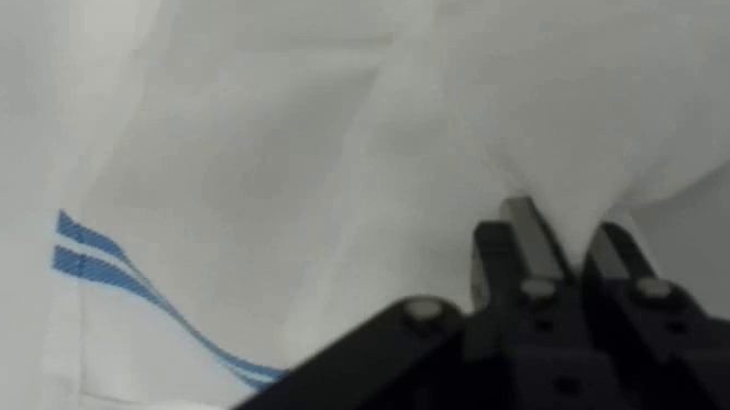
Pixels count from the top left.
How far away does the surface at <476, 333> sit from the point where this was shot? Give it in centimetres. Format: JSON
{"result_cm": 12.6}
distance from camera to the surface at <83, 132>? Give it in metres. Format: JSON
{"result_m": 0.302}
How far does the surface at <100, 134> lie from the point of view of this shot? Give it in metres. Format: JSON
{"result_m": 0.292}
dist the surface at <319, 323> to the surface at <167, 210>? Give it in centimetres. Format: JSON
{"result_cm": 6.5}
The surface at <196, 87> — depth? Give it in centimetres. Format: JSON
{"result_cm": 26.7}
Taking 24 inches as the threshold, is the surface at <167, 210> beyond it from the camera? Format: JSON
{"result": false}
